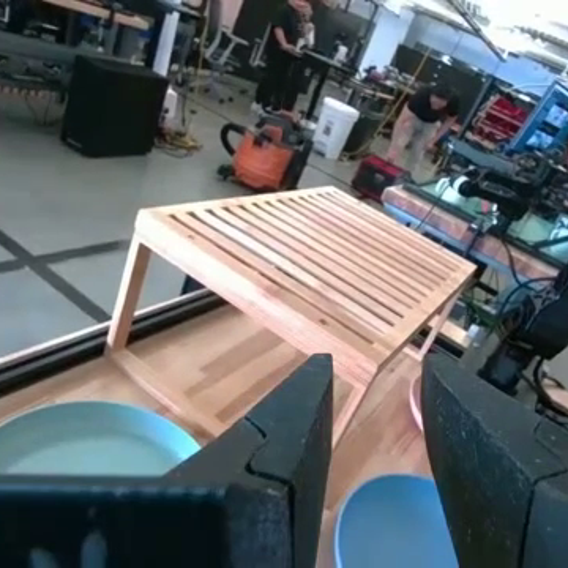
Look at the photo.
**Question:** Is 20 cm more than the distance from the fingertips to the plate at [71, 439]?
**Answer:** No.

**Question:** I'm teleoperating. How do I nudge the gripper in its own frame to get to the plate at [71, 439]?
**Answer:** Left by 23.0 cm / down by 20.6 cm / forward by 25.5 cm.

